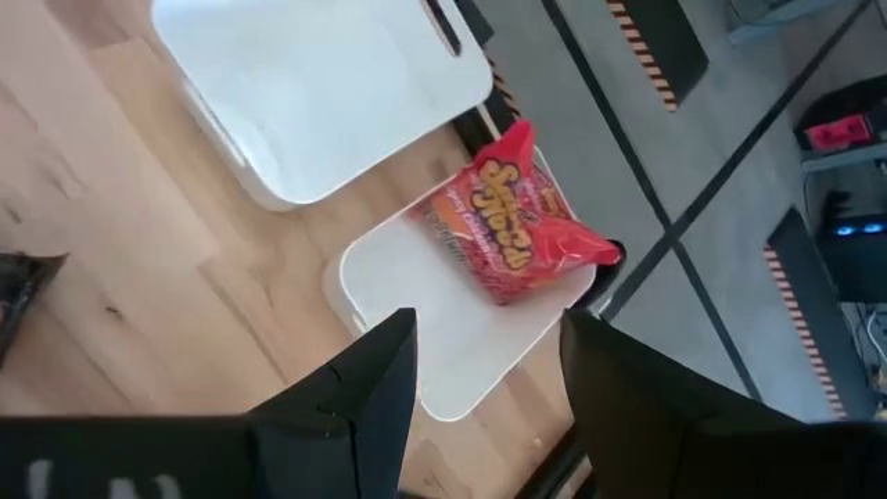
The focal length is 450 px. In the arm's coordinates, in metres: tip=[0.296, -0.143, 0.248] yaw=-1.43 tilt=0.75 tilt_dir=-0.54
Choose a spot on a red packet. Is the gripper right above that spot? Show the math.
Red packet: pixel (512, 223)
Going straight down, the gripper lands at: (287, 336)
Error right in the image: about 0.138 m
Error up in the image: about 0.084 m
Image right, in the arm's axes = (cos(yaw), sin(yaw)) = (cos(-1.43), sin(-1.43)) = (0.140, -0.990)
Image up, in the arm's axes = (-sin(yaw), cos(yaw)) = (0.990, 0.140)
Move = error right * image right + error up * image up = 0.138 * (0.140, -0.990) + 0.084 * (0.990, 0.140) = (0.102, -0.125) m
New position = tip + move = (0.296, -0.143) + (0.102, -0.125) = (0.398, -0.268) m
Distance to move = sqrt(0.102^2 + (-0.125)^2) = 0.161 m
Lined up (within 0.02 m)? 0.161 >= 0.02, so no
